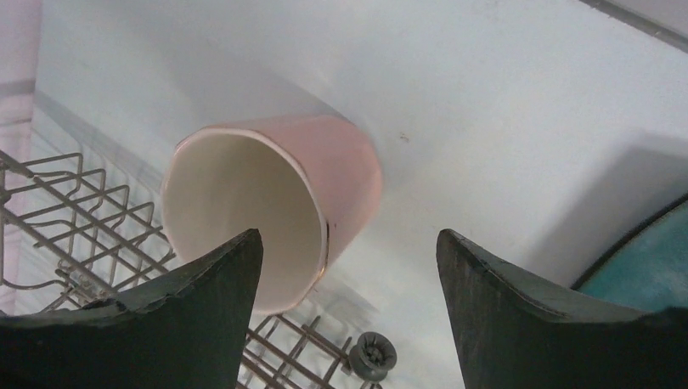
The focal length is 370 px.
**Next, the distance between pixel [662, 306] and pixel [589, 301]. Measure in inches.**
6.3 inches.

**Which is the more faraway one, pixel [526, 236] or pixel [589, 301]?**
Pixel [526, 236].

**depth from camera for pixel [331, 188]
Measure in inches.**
5.9 inches.

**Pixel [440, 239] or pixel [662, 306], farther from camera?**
Pixel [662, 306].

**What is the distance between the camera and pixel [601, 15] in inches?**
7.0 inches.

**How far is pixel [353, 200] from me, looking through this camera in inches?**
6.9 inches.

